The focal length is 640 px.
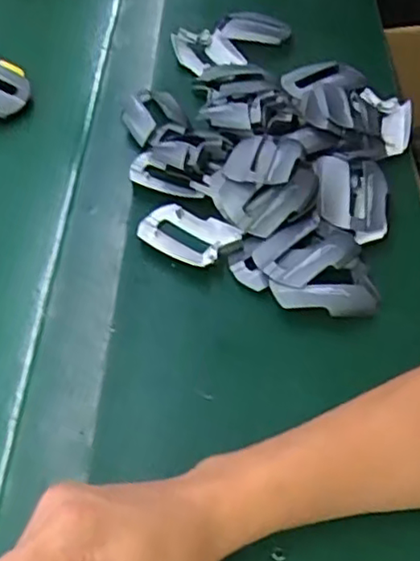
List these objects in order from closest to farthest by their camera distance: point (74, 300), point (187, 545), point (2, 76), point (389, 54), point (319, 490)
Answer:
point (187, 545)
point (319, 490)
point (74, 300)
point (2, 76)
point (389, 54)

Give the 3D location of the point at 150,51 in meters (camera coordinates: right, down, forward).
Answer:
(-0.061, -0.231, 0.662)

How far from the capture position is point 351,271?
0.48 m

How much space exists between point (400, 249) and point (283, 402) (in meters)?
0.17

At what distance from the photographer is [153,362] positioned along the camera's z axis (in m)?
0.45

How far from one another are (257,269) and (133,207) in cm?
12.7

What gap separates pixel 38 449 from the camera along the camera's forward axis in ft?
1.33

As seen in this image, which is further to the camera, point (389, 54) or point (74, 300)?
point (389, 54)

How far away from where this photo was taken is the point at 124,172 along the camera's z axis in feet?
1.83

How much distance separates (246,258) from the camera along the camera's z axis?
498 millimetres

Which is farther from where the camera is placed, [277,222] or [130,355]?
[277,222]

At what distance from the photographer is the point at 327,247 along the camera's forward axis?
0.49 metres

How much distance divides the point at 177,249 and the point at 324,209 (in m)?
0.12

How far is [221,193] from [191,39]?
25.7 cm

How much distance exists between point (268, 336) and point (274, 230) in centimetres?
9.3

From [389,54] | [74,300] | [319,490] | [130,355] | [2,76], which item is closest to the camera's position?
[319,490]

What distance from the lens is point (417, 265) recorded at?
1.702ft

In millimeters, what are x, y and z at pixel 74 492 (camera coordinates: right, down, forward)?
(-62, 97, 288)

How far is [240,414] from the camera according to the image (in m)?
0.42

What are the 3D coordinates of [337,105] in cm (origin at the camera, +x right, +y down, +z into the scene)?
(11.1, -15.3, 57.1)

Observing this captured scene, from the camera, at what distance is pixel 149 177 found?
554 millimetres

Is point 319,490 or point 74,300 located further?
point 74,300

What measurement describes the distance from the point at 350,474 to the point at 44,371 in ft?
0.74
